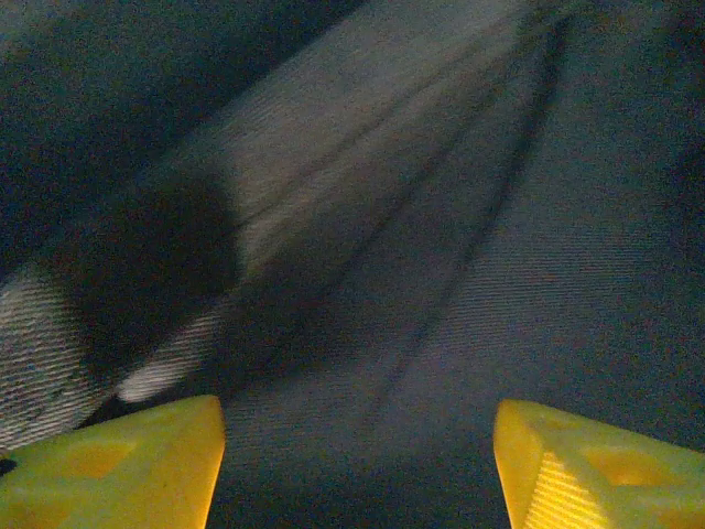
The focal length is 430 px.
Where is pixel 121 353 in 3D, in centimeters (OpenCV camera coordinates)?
(-5.0, 1.9, 9.3)

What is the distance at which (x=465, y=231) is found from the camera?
0.14m

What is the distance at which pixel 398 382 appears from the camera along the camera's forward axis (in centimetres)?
12.6

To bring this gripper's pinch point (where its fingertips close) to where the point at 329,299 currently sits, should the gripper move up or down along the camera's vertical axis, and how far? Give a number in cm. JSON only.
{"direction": "up", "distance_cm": 2.4}

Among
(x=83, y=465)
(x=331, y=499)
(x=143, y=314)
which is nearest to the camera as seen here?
(x=83, y=465)

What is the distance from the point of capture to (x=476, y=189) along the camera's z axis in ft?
0.45

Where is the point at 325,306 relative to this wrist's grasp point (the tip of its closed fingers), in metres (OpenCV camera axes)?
(-0.009, -0.022, 0.026)

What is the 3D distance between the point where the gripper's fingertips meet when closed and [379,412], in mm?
33

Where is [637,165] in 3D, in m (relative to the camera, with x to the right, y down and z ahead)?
(0.110, -0.038, 0.164)

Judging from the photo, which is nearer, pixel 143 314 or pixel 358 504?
pixel 143 314

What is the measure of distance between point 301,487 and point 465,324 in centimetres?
6.7

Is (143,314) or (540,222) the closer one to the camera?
(143,314)

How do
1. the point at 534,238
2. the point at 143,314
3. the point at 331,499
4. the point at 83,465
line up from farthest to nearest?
the point at 534,238, the point at 331,499, the point at 143,314, the point at 83,465

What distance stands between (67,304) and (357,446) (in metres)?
0.08

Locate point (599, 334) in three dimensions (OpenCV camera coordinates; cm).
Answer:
(8.9, 2.6, 15.4)

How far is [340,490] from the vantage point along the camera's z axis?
0.389 ft

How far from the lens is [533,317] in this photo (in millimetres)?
144

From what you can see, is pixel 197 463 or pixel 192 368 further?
pixel 192 368

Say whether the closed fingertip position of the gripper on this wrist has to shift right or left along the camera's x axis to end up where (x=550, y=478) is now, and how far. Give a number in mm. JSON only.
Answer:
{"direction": "right", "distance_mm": 31}

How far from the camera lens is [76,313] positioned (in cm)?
8.5

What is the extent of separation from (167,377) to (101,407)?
0.57 inches

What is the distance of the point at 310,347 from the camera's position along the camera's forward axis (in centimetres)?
11.7

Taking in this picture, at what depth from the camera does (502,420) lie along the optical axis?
8.9 centimetres

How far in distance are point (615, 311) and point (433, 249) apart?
7.9cm

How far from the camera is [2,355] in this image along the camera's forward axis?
78 millimetres

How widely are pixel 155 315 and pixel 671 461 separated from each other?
0.10 metres

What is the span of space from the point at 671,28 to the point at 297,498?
222mm
